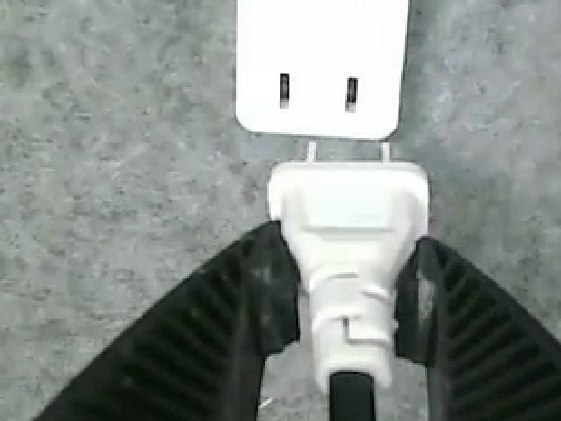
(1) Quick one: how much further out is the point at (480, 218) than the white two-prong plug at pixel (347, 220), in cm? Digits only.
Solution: 5
